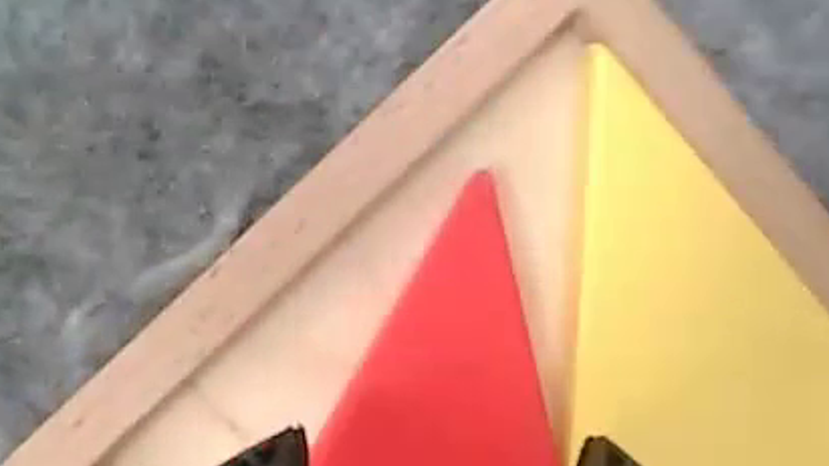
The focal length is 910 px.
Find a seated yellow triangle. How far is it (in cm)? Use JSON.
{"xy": [715, 366], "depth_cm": 14.7}
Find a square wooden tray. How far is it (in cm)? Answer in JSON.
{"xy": [253, 354], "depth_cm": 14.8}
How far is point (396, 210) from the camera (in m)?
0.145
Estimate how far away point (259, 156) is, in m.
0.146
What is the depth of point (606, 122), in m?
0.141
